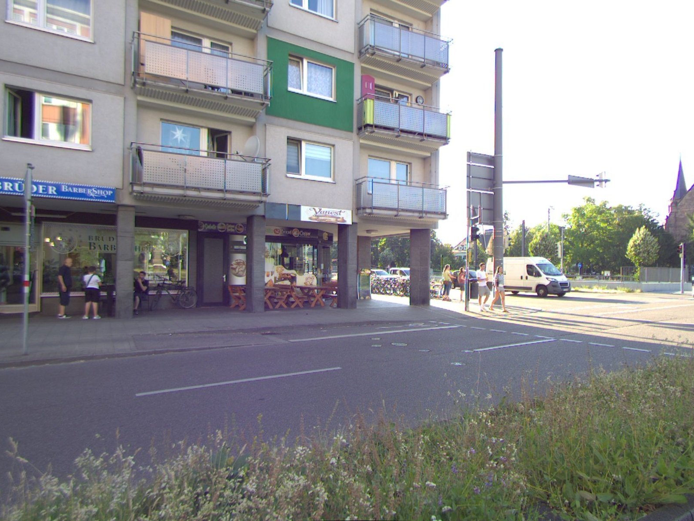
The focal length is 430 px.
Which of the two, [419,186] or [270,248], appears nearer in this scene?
[419,186]

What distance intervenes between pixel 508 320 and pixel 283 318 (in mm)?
6748

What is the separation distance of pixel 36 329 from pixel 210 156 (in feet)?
19.4

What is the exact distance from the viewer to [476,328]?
10.8m

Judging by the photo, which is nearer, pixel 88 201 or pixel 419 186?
pixel 88 201

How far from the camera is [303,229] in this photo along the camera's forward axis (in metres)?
18.2

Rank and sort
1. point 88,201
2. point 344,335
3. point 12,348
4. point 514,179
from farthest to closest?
1. point 514,179
2. point 88,201
3. point 344,335
4. point 12,348

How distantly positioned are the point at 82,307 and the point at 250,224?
17.1ft

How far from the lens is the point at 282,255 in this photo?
2415cm

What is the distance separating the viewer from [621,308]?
16047mm

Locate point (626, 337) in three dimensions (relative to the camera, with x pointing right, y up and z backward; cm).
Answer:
(614, -162, -918)

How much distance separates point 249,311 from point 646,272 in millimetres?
31632

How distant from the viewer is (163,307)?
14941mm

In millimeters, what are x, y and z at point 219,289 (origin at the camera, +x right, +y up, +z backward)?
(-4809, -1059, -16251)

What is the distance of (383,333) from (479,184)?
40.8 ft

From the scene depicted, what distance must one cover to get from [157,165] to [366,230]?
1121 cm

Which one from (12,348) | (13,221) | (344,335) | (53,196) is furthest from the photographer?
(13,221)

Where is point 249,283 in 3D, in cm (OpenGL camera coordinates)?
(-317, -72, -1403)

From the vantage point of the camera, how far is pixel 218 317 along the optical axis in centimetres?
1217

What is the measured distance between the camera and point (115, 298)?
12124mm

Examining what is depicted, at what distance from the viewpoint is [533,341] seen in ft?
29.2

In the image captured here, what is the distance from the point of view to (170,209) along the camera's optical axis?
1366cm

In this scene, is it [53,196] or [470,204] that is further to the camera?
[470,204]
